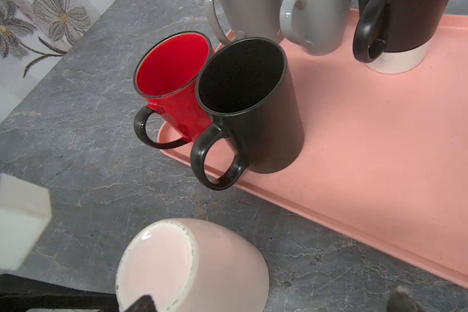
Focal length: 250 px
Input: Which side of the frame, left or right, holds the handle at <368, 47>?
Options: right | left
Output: right
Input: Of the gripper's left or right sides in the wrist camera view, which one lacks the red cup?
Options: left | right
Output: right
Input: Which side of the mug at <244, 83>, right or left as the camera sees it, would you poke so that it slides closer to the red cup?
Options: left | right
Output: right
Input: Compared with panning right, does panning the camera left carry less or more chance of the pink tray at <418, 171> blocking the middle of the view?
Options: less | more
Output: less
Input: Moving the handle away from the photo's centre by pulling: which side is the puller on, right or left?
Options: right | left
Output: right
